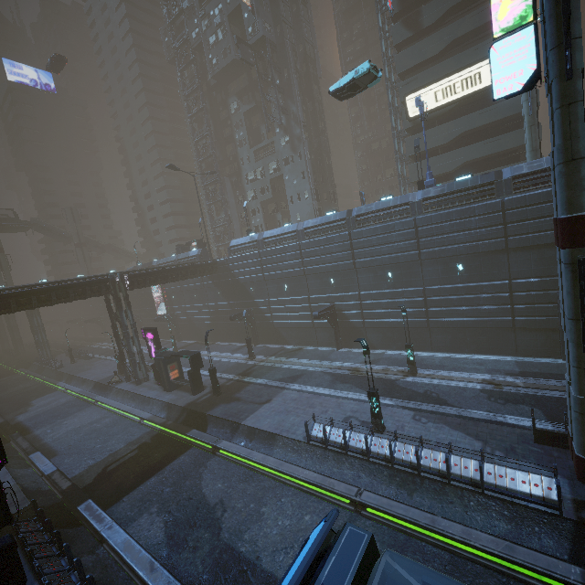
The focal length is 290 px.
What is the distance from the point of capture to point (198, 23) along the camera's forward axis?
47312mm

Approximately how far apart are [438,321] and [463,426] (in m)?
11.0

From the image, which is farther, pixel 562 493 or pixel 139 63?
pixel 139 63

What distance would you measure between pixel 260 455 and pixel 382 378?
433 inches

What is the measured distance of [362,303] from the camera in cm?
2888

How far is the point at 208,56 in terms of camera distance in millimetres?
47938

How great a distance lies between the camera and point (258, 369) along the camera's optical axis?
29562mm

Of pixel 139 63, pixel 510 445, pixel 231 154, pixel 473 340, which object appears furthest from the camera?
pixel 139 63

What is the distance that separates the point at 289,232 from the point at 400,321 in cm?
1513

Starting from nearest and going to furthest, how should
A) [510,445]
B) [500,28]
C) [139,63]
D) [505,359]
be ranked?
1. [500,28]
2. [510,445]
3. [505,359]
4. [139,63]

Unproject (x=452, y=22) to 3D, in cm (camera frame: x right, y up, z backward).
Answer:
(1676, 2822, -3056)

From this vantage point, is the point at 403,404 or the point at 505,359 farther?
the point at 505,359

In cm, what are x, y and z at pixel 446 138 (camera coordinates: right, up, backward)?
(1674, 1674, -3180)

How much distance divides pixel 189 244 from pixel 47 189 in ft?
180

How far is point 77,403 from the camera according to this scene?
32344 mm

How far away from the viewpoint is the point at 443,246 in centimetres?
2388

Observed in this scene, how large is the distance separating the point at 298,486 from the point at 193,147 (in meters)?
62.3

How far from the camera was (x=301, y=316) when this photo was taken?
33.6m

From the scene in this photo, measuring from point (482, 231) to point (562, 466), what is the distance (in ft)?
51.4

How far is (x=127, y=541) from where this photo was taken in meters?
12.8

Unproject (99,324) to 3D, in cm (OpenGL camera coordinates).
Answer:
(-4379, -735, -6625)

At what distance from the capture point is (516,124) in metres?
29.3
